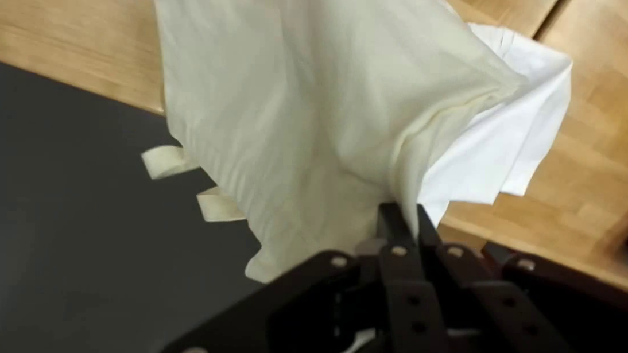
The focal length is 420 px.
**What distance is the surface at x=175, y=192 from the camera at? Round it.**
1.3 m

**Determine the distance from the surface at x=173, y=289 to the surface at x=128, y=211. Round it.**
0.4 m

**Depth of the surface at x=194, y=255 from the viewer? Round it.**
1.5 m

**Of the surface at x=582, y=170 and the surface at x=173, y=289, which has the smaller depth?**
the surface at x=582, y=170

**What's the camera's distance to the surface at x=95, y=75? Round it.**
0.5 m

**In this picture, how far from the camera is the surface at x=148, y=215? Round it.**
1.4 m

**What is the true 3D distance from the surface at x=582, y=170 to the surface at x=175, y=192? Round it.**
1.1 m

